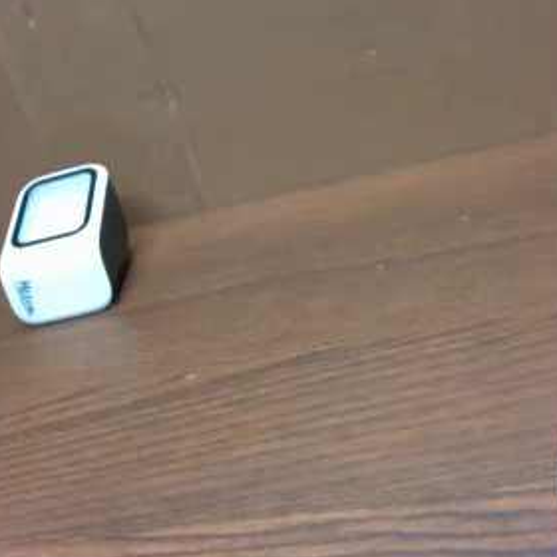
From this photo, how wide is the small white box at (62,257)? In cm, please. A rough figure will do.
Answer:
11
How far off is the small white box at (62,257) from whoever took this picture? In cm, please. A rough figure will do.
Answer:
52
